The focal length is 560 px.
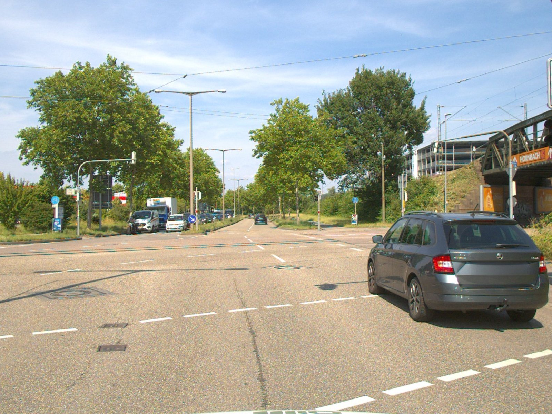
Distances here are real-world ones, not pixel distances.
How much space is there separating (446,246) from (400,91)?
58.0 m

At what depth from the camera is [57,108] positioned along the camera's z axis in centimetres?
4362

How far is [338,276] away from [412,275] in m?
4.73

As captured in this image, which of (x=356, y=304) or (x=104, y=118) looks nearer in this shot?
(x=356, y=304)

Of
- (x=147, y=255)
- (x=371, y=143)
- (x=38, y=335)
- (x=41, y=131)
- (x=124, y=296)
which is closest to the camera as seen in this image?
(x=38, y=335)

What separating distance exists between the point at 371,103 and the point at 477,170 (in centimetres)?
1319

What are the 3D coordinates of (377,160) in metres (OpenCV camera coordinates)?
(11.17, -4.87, 61.22)

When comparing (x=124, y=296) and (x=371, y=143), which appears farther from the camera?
(x=371, y=143)

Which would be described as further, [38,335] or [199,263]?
[199,263]

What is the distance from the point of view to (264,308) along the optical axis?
848 cm

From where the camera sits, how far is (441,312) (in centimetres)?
730

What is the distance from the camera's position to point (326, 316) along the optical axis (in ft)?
26.1

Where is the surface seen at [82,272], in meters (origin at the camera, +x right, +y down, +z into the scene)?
(-4.73, 1.52, 13.59)

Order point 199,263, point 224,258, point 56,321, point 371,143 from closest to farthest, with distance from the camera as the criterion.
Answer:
point 56,321 → point 199,263 → point 224,258 → point 371,143

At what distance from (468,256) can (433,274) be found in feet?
1.62

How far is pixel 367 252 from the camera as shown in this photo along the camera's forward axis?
67.0ft

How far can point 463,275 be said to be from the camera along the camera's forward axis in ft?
22.5

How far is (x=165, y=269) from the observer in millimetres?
14171

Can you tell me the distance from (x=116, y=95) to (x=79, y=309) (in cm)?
3811

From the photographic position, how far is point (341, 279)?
12.0 metres

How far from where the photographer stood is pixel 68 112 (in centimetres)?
4215

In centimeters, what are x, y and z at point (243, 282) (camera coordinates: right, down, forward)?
(-68, 151, 1165)

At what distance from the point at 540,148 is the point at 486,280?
43.4 meters
